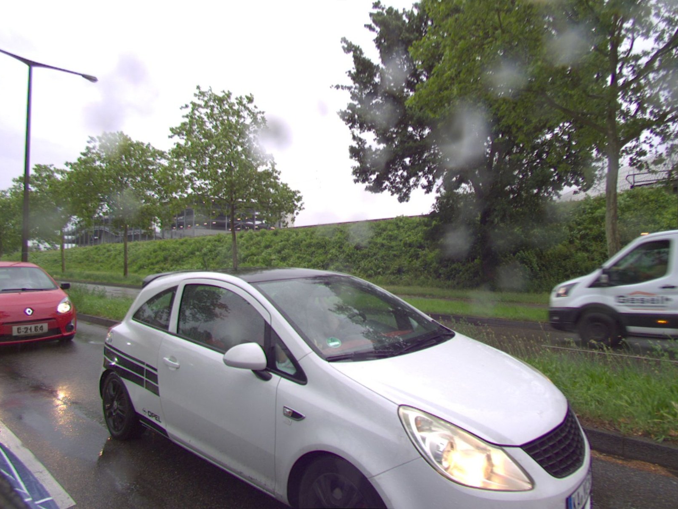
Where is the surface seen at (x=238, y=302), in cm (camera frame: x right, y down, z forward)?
(-101, 47, 427)

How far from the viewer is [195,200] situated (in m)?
26.4

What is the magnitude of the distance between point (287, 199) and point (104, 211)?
19.8 meters

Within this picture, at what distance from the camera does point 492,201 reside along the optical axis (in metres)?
21.3

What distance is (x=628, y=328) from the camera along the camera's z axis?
7485 millimetres

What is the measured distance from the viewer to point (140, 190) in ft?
109

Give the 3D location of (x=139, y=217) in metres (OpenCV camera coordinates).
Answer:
(-14.92, -2.69, 31.89)

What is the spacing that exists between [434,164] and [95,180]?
24.0 meters

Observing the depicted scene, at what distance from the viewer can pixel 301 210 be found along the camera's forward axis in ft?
85.4

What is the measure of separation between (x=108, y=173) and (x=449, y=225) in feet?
81.2

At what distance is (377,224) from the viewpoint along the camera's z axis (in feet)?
131

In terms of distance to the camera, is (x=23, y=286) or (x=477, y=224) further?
(x=477, y=224)

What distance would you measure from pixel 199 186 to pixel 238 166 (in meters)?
5.65

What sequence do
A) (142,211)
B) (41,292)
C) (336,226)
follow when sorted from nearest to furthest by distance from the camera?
(41,292), (142,211), (336,226)

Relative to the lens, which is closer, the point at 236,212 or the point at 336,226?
the point at 236,212

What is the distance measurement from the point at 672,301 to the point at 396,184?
2013cm

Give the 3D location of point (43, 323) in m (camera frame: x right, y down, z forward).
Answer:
(-5.01, 1.13, 7.24)

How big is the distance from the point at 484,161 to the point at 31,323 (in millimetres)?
18528

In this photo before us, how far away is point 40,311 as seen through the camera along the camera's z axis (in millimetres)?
7262

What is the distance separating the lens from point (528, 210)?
66.6 feet

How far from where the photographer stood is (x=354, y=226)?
4192 cm

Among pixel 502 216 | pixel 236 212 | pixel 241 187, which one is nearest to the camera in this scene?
pixel 502 216

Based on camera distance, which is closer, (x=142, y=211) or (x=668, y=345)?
(x=668, y=345)
